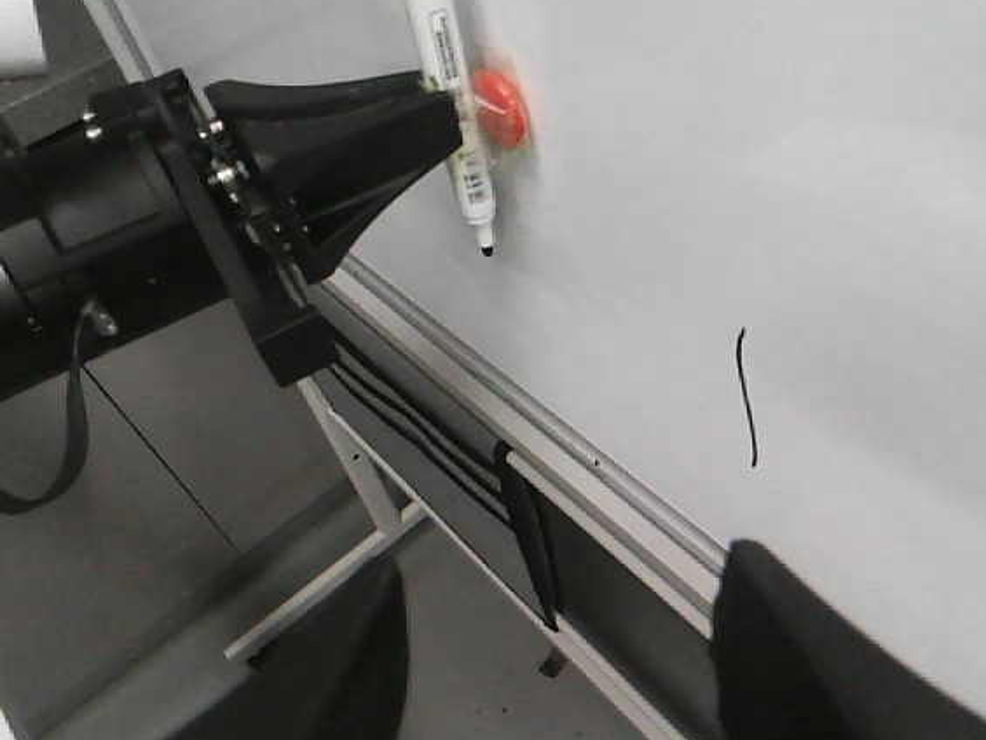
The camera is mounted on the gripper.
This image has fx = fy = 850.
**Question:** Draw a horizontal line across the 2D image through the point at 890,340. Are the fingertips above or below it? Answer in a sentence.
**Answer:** In the 2D image, the fingertips are below the point at 890,340.

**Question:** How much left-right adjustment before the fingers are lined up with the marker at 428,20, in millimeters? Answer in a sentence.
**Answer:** Lining my fingers up with the marker at 428,20 takes a sideways move of 41 millimeters left.

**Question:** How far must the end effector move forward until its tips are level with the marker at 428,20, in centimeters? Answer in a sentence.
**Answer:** Moving straight along its axis, the tool tip reaches the level of the marker at 428,20 after 19.5 centimeters.

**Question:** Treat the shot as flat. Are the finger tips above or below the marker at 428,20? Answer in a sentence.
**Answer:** The finger tips appear below the marker at 428,20 in the shot.

